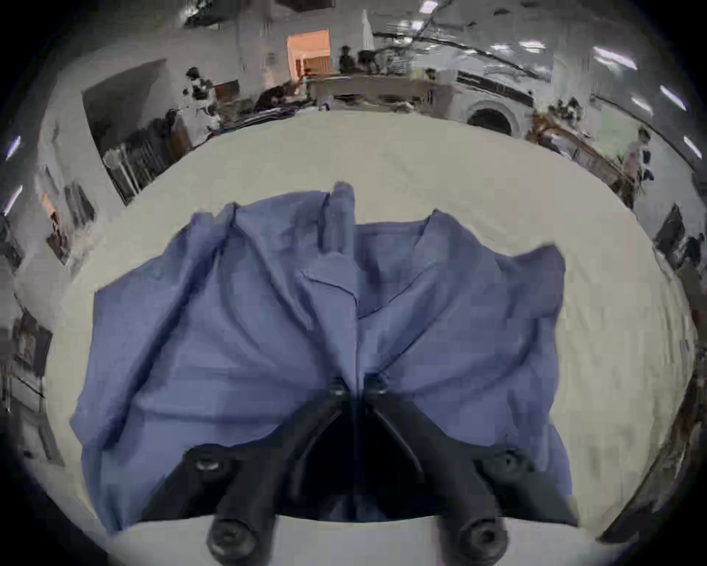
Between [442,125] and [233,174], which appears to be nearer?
[233,174]

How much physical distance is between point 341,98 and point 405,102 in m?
0.543

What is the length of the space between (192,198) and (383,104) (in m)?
1.968

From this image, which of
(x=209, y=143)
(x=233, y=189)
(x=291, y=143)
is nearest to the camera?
(x=233, y=189)

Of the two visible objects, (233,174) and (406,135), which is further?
(406,135)

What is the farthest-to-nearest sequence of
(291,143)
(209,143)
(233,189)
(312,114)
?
(312,114) > (209,143) > (291,143) > (233,189)

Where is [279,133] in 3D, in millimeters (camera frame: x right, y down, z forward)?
(-187, -375, 417)

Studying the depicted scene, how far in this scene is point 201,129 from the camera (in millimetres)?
2069

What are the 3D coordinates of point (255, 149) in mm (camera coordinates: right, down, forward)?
(-205, -279, 348)

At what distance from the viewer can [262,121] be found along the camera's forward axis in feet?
1.720

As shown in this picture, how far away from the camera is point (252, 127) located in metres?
0.517

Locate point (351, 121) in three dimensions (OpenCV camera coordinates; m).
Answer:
(-0.007, -0.470, 0.489)

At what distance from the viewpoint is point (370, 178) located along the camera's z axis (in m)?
0.252

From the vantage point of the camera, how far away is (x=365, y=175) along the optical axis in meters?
0.257

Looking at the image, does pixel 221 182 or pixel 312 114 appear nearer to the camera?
pixel 221 182

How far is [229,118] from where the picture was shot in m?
2.591

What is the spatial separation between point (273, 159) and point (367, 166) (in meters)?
0.167

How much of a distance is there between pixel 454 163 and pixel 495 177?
0.078m

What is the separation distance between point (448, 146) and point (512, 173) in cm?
15.2

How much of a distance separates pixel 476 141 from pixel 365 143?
37.6cm

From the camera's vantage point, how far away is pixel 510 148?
0.470m

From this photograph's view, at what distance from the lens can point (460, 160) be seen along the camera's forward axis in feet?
1.047

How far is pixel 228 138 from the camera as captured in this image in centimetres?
46.0
